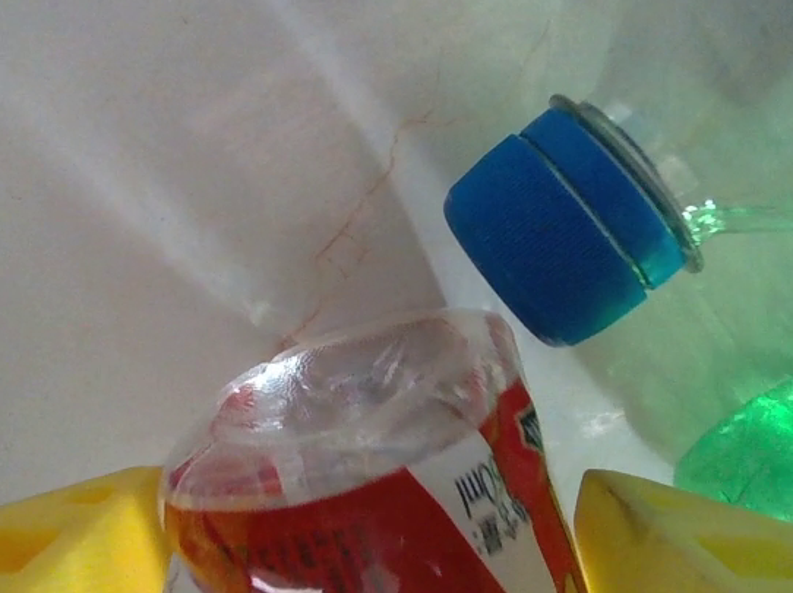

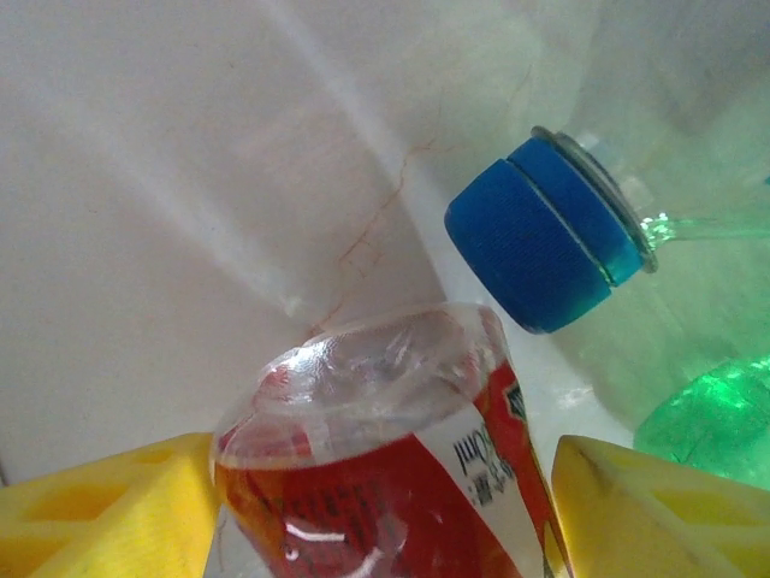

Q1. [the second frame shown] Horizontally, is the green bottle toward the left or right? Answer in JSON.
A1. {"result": "right"}

